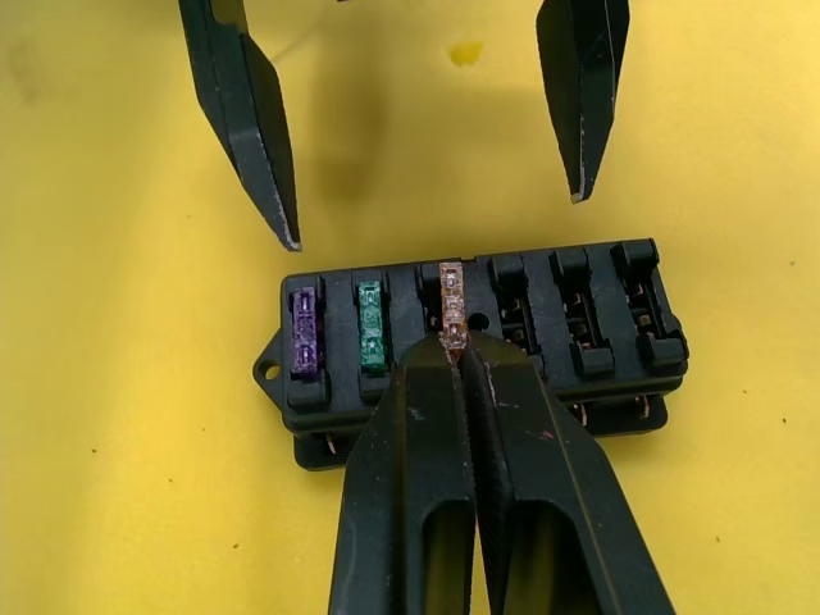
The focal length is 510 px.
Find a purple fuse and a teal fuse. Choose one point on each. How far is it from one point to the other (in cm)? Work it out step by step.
Purple fuse: at (305, 345), depth ≈ 10.7 cm
Teal fuse: at (372, 332), depth ≈ 11.0 cm
Difference in the image plane ≈ 1.4 cm
Depth difference = 11.0 − 10.7 = 0.3 cm
Total distance = √(difference in the image plane² + depth difference²) = √(1.4² + 0.3²) = 1.4 cm
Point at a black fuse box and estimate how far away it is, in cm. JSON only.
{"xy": [584, 308], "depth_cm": 11.6}
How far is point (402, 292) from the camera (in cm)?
11.6
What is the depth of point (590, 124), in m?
0.121
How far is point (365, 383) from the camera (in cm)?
10.7
